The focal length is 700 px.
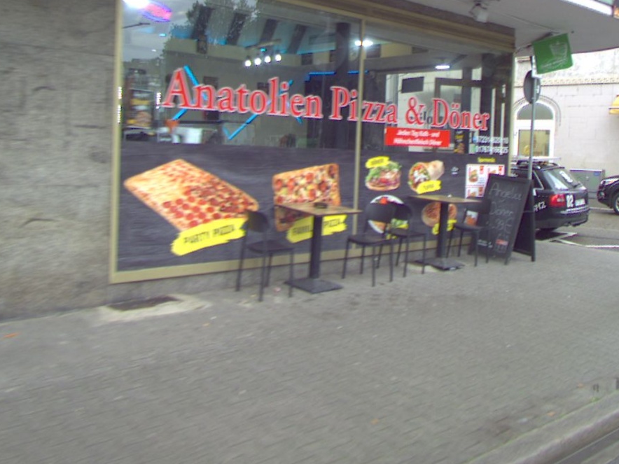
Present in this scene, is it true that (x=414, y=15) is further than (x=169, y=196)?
Yes

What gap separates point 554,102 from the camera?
24.5 m

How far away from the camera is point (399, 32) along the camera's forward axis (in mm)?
8130

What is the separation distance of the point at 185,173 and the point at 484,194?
413 cm

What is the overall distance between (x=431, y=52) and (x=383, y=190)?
3.22m

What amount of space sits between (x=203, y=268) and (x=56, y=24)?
2.34 m

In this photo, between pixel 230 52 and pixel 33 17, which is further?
pixel 230 52

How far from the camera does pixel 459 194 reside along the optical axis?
8.70 meters

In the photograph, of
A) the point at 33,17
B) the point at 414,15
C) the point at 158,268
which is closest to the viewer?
the point at 33,17

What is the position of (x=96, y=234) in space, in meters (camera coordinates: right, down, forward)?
(-1.69, 0.02, 5.47)

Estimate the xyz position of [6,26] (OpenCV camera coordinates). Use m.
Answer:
(-2.20, -1.43, 4.87)

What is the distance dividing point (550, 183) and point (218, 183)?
9252 millimetres

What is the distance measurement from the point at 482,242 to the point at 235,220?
12.4 feet

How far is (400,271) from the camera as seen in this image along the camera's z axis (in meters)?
7.57

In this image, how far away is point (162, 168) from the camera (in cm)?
586

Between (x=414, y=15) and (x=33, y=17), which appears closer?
(x=33, y=17)

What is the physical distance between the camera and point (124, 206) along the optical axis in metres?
5.62

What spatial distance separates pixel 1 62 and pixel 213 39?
648 cm

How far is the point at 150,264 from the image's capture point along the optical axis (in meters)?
5.84

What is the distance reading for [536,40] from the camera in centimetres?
927

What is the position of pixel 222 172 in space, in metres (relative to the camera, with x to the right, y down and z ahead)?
(-0.79, -0.52, 6.26)

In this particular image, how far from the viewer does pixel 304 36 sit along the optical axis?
11943 millimetres

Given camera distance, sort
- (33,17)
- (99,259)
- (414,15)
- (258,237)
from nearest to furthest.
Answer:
(33,17), (99,259), (258,237), (414,15)
